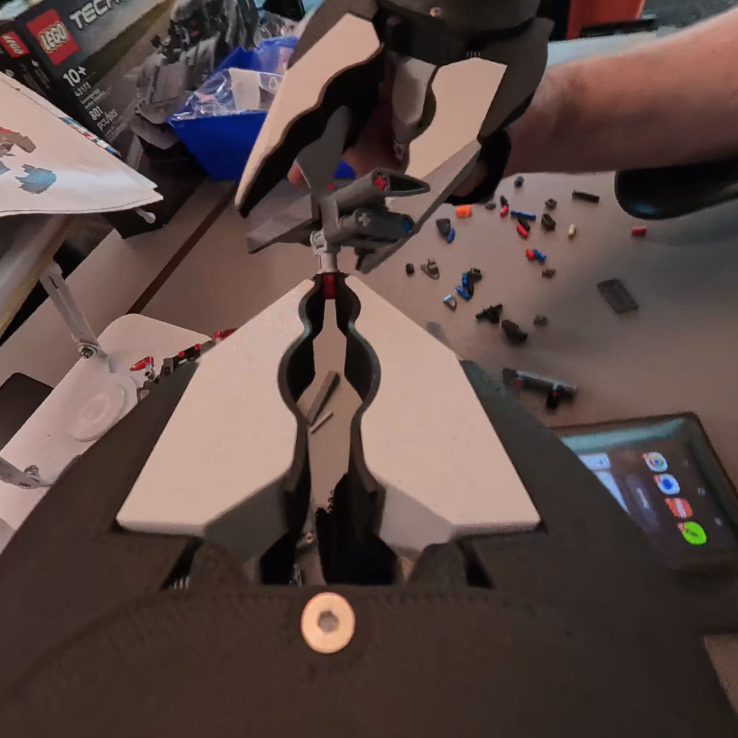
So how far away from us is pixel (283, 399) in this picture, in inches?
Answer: Maybe 3.4 inches.
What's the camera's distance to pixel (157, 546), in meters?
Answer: 0.061 meters from the camera.
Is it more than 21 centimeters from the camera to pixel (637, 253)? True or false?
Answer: true
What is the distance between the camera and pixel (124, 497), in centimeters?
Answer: It's roughly 6.6 centimeters from the lens.
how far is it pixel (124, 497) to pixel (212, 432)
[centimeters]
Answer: They're about 1.7 centimeters apart.
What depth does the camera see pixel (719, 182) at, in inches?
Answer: 11.9 inches or so.
